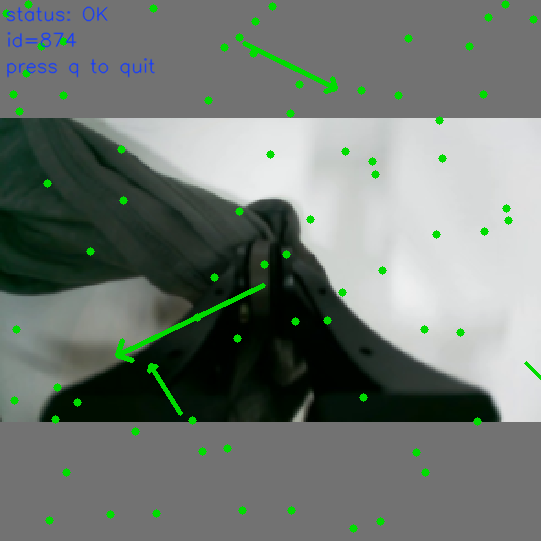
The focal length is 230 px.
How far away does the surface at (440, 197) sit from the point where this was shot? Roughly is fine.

15 cm

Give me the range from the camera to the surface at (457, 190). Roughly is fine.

15 cm

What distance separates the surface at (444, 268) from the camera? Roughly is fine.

16 cm

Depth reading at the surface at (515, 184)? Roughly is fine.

15 cm

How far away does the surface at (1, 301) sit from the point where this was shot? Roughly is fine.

17 cm

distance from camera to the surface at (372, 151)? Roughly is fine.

15 cm

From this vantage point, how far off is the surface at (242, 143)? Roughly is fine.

16 cm

